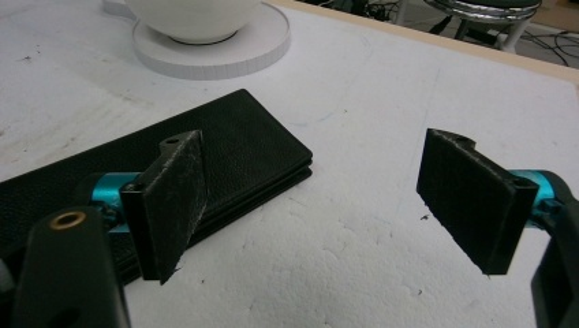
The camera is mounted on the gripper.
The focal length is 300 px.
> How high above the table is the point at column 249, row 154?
Roughly 17 mm
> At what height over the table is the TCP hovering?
Roughly 70 mm
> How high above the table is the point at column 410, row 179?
Roughly 0 mm
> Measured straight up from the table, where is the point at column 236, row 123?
Roughly 18 mm
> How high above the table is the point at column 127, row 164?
Roughly 18 mm
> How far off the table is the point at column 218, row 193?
Roughly 17 mm
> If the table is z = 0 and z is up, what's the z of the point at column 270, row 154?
Roughly 17 mm
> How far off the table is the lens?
Roughly 159 mm
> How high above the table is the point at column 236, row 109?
Roughly 19 mm
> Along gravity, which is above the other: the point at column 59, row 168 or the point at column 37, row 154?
The point at column 59, row 168
